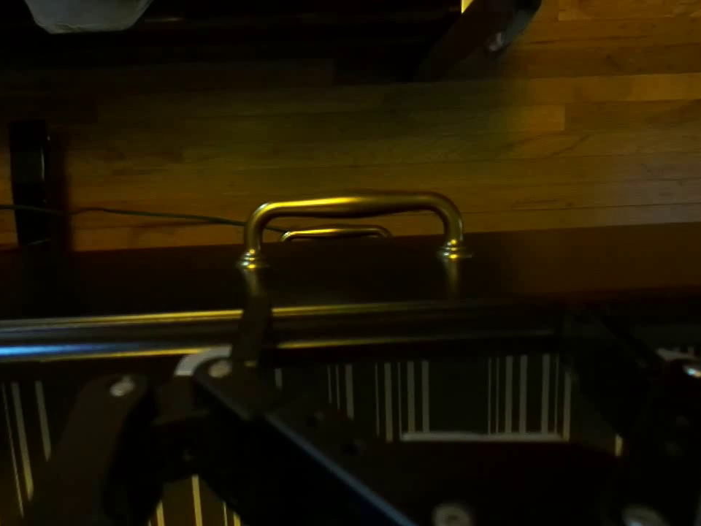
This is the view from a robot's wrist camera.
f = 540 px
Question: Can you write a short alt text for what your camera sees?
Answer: A dim view down the front of a piece of dark furniture with metal pulls, above a wooden floor.

Question: whats closer to the camera the surface at 44,71 or the brass handle at 353,204
Answer: the brass handle at 353,204

Question: Please report the distance between the lens and the surface at 101,169.
Answer: 1.27m

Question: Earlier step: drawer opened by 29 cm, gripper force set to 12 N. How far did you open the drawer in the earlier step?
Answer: I opened the drawer by 29 cm.

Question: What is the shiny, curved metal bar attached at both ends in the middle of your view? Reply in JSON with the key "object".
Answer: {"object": "handle"}

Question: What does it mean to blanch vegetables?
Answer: Boil them briefly, then cool them in ice water

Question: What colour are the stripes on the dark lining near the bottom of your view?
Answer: The stripes are whitish or cream.

Question: Could you estimate how far the surface at 436,185 is from the camera?
Answer: 1.32m

